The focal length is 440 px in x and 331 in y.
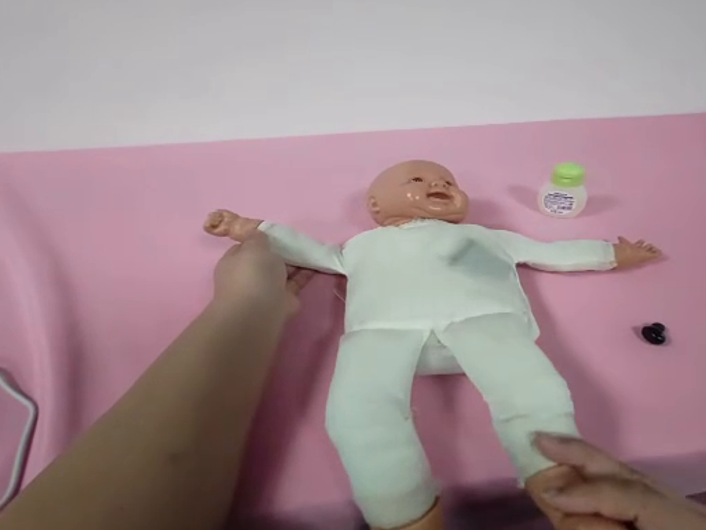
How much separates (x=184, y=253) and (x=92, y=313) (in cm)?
12.7

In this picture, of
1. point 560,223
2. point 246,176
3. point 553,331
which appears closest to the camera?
point 553,331

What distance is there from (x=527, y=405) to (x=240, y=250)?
11.33 inches

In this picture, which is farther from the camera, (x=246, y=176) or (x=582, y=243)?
(x=246, y=176)

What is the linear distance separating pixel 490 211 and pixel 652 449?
0.368 m

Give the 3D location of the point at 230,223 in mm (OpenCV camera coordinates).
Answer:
(-129, -63, 490)

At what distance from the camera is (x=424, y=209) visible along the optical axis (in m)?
0.461

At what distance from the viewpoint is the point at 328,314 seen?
0.475m

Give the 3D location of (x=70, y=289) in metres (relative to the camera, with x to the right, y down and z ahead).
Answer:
(-0.311, 0.028, 0.557)

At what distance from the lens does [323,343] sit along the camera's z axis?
17.76 inches

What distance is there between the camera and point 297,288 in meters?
0.499

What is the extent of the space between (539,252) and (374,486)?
0.298 meters

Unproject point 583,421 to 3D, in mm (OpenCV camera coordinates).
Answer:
(180, 158, 356)

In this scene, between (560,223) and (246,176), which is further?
(246,176)

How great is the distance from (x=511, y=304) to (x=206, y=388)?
246 mm

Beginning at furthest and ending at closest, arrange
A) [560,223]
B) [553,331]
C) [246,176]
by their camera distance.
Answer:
[246,176], [560,223], [553,331]

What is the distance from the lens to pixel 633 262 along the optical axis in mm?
451

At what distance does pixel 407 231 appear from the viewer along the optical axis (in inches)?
18.20

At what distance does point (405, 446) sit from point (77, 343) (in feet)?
1.145

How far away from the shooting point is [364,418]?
0.318 m

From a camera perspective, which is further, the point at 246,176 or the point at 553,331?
the point at 246,176

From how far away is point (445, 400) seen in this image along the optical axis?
0.377 m

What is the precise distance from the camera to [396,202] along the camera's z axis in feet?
1.550
